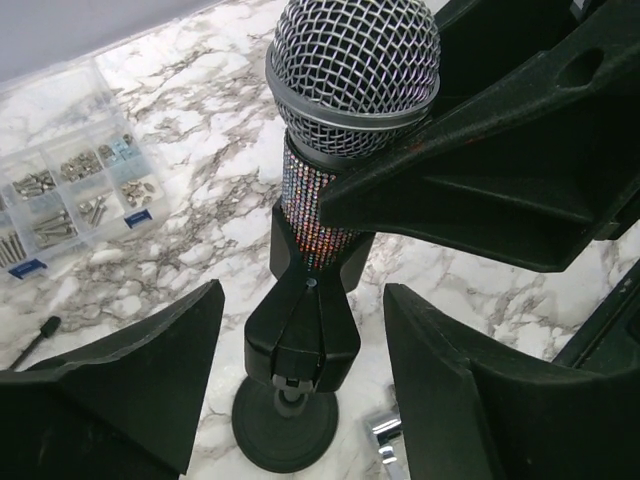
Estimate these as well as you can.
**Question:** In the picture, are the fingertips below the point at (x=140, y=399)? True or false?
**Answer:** false

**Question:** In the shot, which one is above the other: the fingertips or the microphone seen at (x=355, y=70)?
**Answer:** the microphone seen at (x=355, y=70)

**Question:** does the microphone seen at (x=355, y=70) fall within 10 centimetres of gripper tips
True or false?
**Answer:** true

